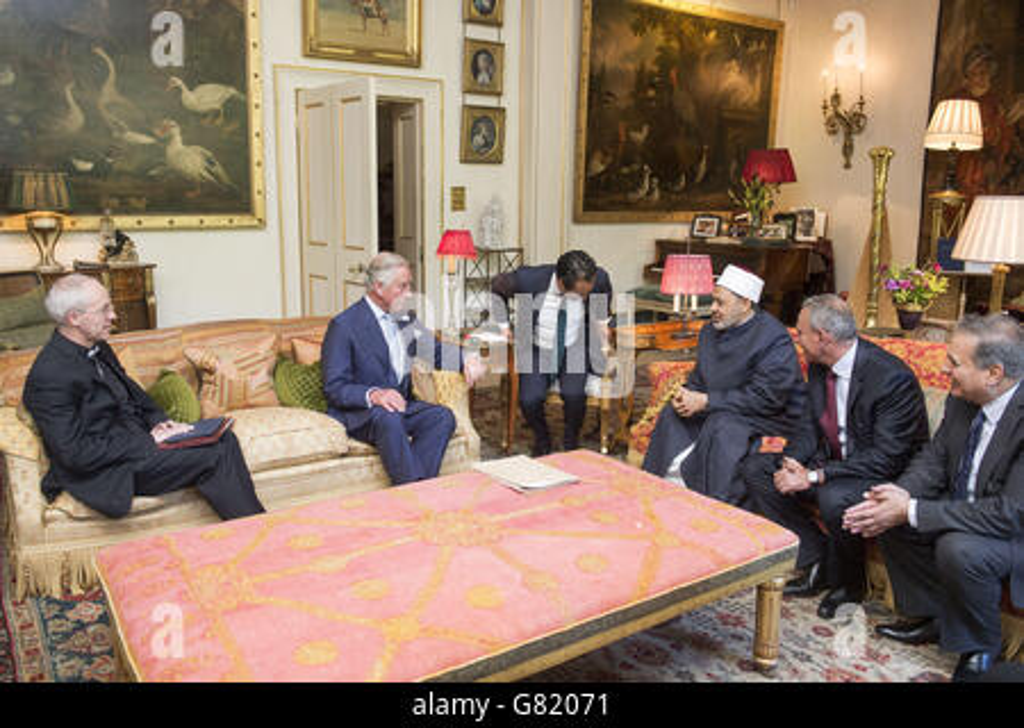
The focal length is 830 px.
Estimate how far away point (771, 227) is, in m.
8.867
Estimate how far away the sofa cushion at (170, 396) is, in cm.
391.5
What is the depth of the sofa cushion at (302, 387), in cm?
433.6
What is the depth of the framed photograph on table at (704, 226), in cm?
928.9
